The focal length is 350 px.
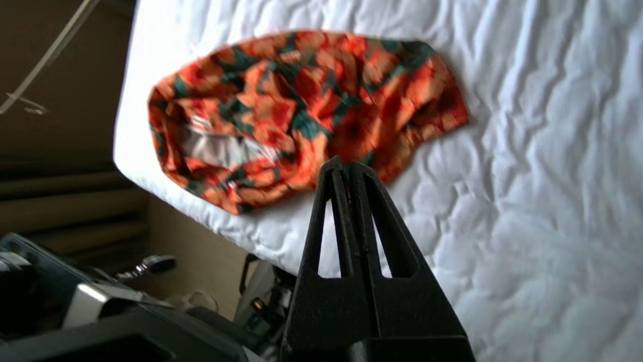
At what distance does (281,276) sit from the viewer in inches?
42.44

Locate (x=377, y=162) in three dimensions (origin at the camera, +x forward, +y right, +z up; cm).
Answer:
(56.2, 9.0, 3.0)

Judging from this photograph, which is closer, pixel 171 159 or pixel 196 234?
pixel 171 159

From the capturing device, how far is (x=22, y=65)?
4.057 ft

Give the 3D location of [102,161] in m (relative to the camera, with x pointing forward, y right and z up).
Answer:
(1.542, -0.989, 0.087)

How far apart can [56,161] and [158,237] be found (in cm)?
52.0

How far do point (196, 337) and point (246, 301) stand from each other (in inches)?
27.90

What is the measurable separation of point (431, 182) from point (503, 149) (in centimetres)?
11.2

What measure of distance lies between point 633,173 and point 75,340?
2.258 feet

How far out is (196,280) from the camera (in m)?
1.558

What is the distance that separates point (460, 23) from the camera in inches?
20.47

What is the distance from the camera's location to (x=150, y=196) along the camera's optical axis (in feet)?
5.422

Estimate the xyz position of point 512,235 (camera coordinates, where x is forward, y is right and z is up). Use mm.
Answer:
(508, 282, -81)

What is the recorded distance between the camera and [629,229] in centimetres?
44.9

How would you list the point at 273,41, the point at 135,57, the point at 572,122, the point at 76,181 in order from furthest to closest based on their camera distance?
the point at 76,181 → the point at 135,57 → the point at 273,41 → the point at 572,122

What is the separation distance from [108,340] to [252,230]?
1.147 feet

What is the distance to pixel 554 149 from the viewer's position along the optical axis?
478 mm

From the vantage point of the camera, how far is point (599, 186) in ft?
1.504

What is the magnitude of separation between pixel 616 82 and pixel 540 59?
95 mm

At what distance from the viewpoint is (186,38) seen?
721 mm

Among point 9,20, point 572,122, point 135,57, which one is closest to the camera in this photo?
point 572,122

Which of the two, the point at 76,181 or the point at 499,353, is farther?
the point at 76,181

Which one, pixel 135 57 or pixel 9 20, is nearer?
pixel 135 57
